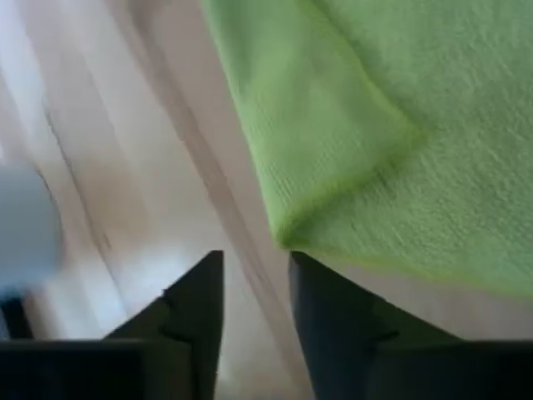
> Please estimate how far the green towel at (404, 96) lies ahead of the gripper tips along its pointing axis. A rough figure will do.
~0.03 meters
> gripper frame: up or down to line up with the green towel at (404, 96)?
up
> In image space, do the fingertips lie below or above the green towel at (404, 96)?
below
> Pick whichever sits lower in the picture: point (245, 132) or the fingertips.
the fingertips
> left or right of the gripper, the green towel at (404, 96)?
right
